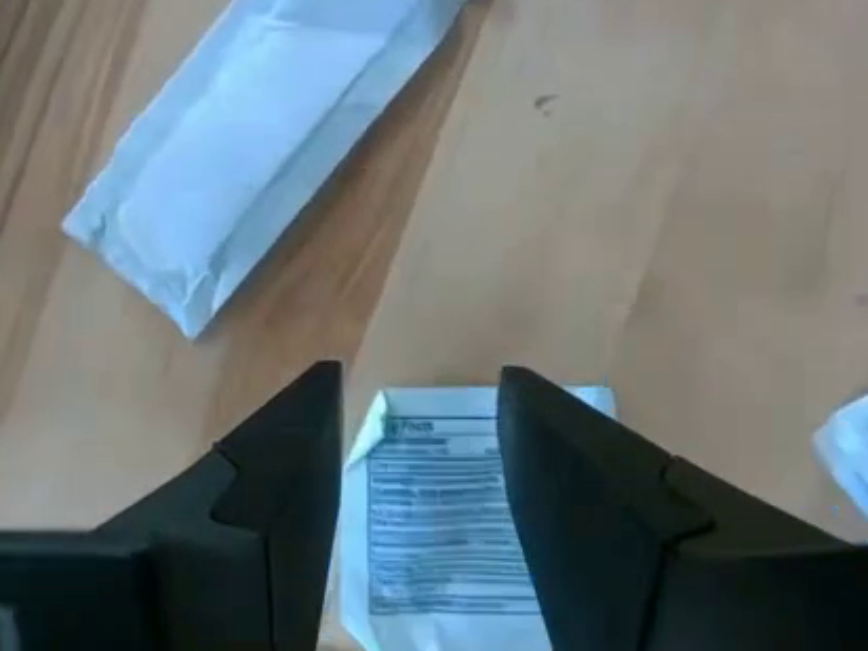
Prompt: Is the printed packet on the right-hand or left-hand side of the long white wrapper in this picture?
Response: Right

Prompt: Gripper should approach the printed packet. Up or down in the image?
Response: Down

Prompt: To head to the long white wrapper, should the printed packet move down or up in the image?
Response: Up

